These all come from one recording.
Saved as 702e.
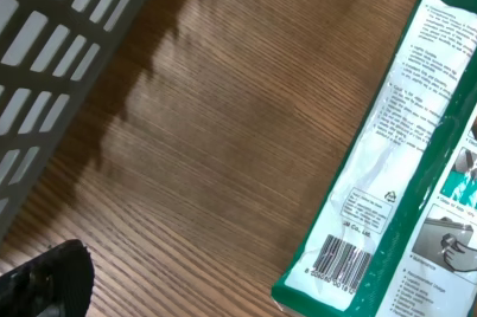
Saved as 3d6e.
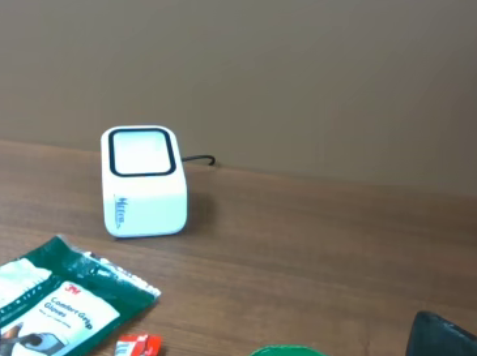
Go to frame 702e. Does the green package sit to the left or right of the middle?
right
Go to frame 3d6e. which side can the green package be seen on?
left
